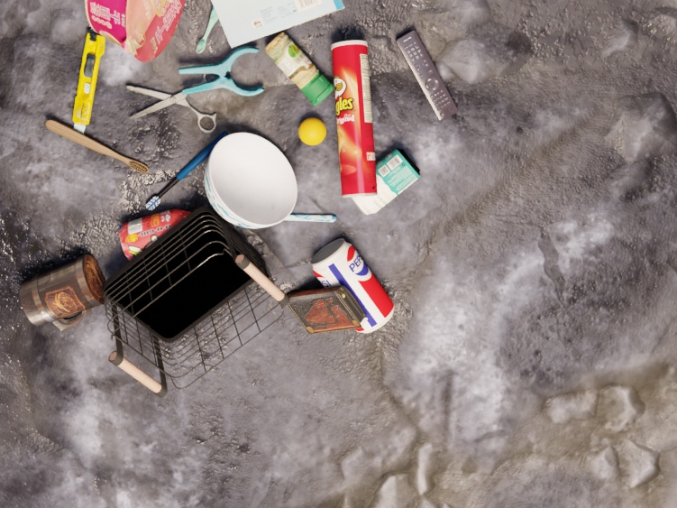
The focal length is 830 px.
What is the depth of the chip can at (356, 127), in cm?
116.0
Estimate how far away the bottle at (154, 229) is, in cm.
123.2
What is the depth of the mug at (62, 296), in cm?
126.3
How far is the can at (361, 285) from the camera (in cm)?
123.1
